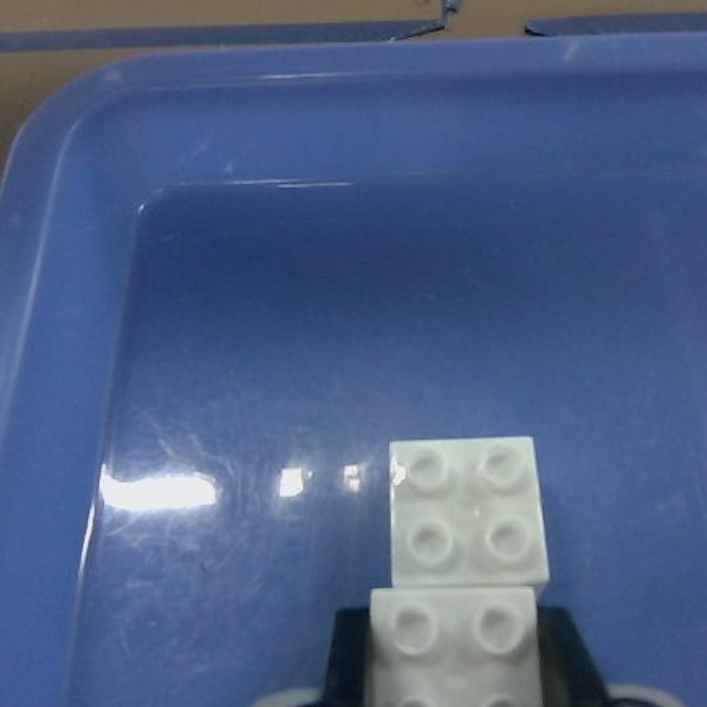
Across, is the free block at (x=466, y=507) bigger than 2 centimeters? Yep.
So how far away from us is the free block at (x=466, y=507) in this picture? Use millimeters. Roughly 160 millimeters.
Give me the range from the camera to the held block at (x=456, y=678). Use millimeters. Roughly 141 millimeters.
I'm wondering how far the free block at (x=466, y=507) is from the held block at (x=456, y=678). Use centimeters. Roughly 3.5 centimeters.
